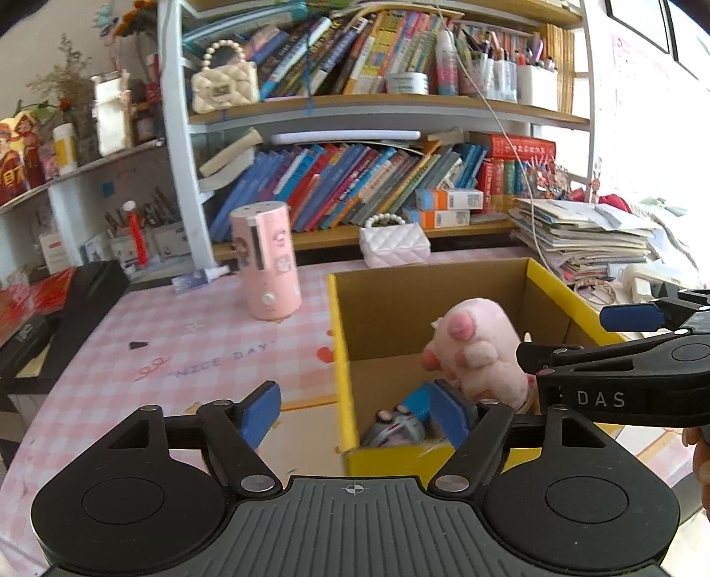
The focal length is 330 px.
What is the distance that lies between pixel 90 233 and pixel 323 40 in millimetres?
772

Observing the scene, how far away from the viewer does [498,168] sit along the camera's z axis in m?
0.721

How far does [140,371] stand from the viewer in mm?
388

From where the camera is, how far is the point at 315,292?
55.4cm

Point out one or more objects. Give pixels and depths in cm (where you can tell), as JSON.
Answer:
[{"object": "white quilted purse", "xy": [394, 244], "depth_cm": 59.7}, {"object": "pink plush pig", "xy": [477, 355], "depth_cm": 24.6}, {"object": "black case", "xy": [67, 306]}, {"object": "grey toy", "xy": [397, 428], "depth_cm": 24.6}]

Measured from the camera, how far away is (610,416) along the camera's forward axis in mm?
93

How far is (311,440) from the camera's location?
29.7 cm

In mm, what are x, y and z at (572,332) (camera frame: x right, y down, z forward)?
(213, 25, 278)

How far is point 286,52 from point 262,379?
1.959ft

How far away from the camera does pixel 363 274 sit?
33.8 cm

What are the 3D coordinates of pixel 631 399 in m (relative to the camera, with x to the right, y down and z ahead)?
(0.098, 0.033, 0.084)

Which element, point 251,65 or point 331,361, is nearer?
point 331,361

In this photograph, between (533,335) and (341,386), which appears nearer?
(341,386)

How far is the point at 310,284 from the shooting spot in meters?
0.582

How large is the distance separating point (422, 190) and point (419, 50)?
0.323 meters

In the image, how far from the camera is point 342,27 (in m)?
0.493

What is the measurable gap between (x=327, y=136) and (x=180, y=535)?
2.185 feet

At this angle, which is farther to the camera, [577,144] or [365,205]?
[577,144]
